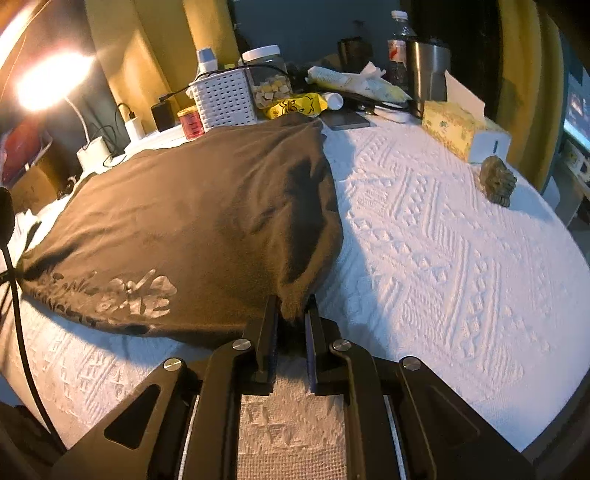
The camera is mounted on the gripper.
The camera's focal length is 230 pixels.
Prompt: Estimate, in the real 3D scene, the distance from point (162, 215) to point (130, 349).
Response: 5.4 in

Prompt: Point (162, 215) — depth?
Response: 8.2 in

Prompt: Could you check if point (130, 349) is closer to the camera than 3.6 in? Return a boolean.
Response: false

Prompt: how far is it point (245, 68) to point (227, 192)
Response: 9.9 in

